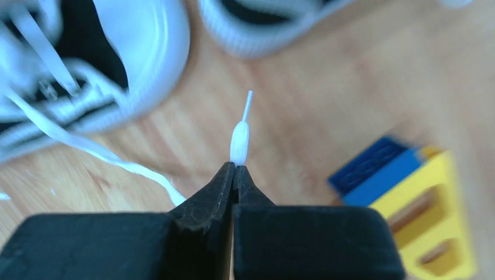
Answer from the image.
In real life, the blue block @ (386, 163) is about 6.1 cm long.
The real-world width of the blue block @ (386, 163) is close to 3.6 cm.
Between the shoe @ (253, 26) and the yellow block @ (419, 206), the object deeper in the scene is the yellow block.
